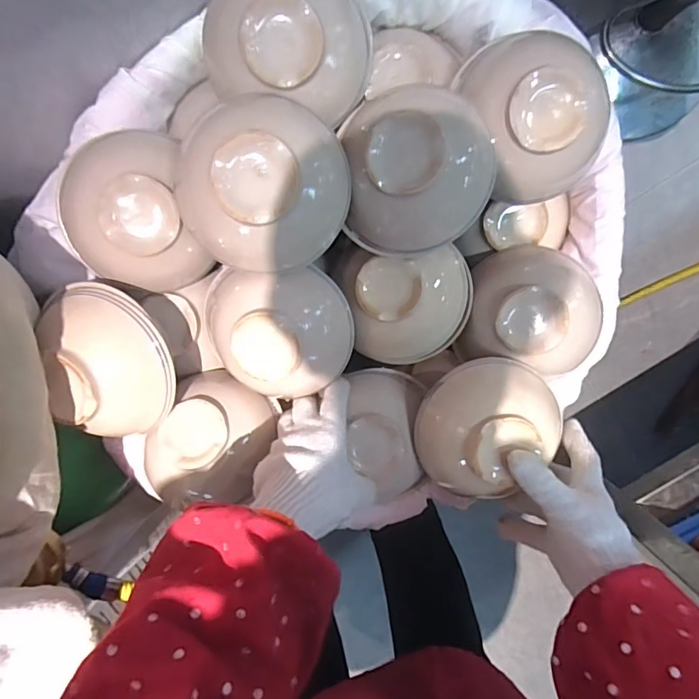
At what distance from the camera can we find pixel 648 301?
1.009m

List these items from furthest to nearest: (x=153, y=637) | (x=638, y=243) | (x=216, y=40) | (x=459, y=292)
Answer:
(x=638, y=243) > (x=459, y=292) > (x=216, y=40) > (x=153, y=637)

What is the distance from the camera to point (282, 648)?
0.968 ft

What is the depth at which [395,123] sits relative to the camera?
0.370 m

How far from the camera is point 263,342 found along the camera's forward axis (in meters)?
0.414

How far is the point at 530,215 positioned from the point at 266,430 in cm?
34.9

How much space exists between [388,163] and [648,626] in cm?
37.3

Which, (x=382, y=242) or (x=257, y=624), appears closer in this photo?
(x=257, y=624)

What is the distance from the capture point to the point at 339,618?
110.7 centimetres

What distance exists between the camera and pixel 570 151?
17.33 inches

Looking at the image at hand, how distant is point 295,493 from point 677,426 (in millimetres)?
1022

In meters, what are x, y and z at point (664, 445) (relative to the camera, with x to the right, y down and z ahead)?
(0.695, 0.211, 1.045)

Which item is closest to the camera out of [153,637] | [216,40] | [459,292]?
[153,637]

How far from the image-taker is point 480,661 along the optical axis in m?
0.527

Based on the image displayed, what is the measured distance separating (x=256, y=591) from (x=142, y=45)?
474 millimetres

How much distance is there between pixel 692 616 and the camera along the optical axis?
32.2cm

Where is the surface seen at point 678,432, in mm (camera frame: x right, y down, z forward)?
(721, 181, 1038)

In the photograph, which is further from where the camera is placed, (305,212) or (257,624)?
(305,212)

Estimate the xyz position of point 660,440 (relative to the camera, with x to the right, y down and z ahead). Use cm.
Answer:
(68.7, 20.2, 104.8)

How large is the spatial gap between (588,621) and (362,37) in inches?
19.33

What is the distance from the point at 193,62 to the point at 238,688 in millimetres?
507

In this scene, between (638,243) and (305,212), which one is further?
(638,243)

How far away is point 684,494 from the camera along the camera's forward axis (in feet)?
2.139
